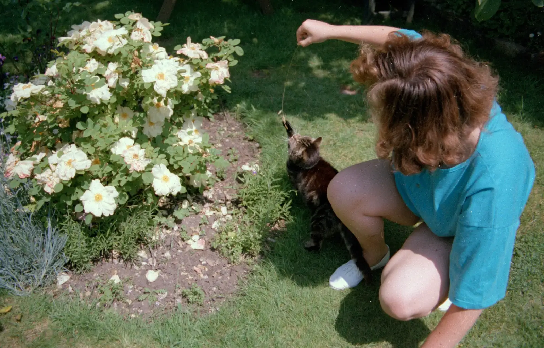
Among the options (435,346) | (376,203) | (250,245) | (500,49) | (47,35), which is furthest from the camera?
(500,49)

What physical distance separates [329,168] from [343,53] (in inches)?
83.4

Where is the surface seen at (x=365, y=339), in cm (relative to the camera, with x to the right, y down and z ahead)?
(52, 93, 238)

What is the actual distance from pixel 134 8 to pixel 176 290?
397 centimetres

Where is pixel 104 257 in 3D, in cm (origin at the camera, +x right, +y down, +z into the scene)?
(-105, 53, 267)

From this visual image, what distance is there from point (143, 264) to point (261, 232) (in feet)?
2.56

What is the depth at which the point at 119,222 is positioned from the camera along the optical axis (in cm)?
264

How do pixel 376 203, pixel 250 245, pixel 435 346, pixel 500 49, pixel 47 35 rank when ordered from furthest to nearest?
pixel 500 49 > pixel 47 35 > pixel 250 245 > pixel 376 203 > pixel 435 346

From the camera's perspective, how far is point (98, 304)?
2.46 meters

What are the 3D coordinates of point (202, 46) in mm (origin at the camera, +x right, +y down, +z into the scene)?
(-479, -875, 2924)

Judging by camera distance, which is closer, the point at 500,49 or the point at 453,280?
the point at 453,280

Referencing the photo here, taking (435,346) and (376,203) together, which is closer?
(435,346)

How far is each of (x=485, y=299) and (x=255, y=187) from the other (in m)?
1.66

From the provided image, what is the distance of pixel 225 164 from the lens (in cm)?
277

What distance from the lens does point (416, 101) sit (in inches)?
63.9

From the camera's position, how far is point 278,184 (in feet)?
10.3

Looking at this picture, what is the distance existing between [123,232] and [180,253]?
1.26 feet

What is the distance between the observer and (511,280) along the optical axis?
257 centimetres

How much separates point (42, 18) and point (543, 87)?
481cm

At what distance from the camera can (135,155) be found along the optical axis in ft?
7.75

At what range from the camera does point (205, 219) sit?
9.73 ft

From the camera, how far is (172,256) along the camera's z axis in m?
2.74

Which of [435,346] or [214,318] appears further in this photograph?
[214,318]
